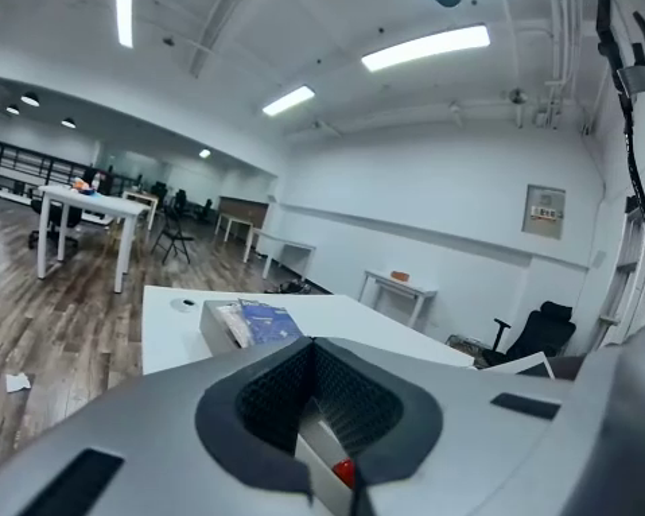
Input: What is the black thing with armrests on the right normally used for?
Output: Sitting on
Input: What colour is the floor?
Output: The floor is brown with some greyish tones.
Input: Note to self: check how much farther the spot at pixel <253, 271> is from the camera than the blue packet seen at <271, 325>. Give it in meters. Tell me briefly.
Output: 3.23 m.
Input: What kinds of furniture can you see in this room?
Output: Tables and chairs
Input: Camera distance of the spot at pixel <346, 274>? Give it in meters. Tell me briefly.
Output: Around 3.41 m.
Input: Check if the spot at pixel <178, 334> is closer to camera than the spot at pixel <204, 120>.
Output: yes
